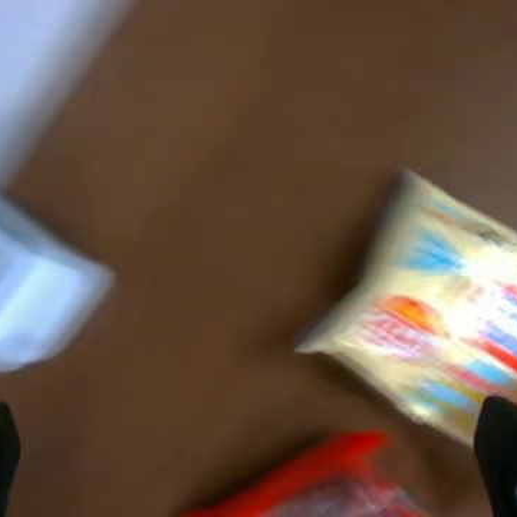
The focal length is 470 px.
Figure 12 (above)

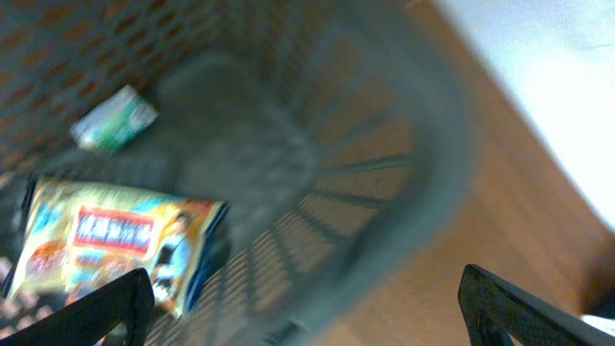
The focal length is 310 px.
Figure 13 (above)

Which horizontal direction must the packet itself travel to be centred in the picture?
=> right
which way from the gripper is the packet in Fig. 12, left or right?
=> right
